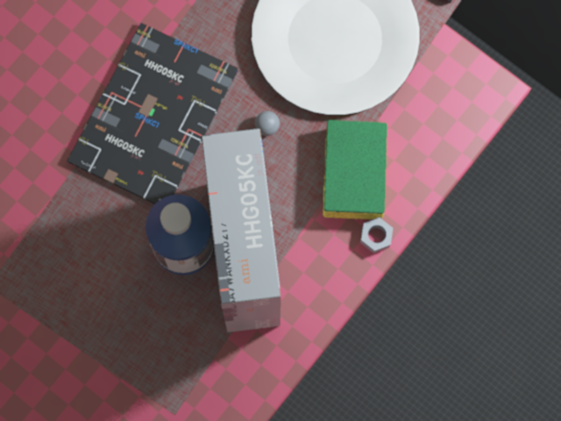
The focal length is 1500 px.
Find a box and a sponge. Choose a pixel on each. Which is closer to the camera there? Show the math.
Box: pixel (242, 230), depth ≈ 144.6 cm
Sponge: pixel (355, 169), depth ≈ 163.0 cm
Comparison: 144.6 < 163.0
Closer: box
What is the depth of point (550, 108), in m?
2.645
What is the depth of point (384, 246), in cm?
163.3
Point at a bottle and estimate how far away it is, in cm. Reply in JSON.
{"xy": [180, 234], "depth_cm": 152.3}
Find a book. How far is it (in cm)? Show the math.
Pixel: (152, 115)
Opposite edges: (116, 185), (189, 45)
Apparent span = √((189 − 116)² + (185 − 45)²) = 158 px
True span ≈ 18.0 cm
Depth = focal length × true span ÷ apparent span = 1500 × 18.0 ÷ 158 = 170.9 cm
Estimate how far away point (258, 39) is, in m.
1.681
